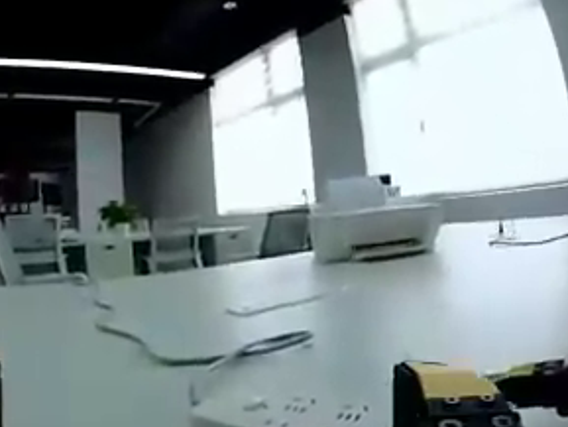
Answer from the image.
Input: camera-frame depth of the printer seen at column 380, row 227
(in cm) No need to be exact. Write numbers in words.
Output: one hundred thirty-six centimetres
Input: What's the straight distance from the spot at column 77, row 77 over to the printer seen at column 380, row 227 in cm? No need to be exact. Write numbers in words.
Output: four hundred ninety centimetres
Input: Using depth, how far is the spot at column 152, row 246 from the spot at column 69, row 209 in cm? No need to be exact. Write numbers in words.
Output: three hundred nineteen centimetres
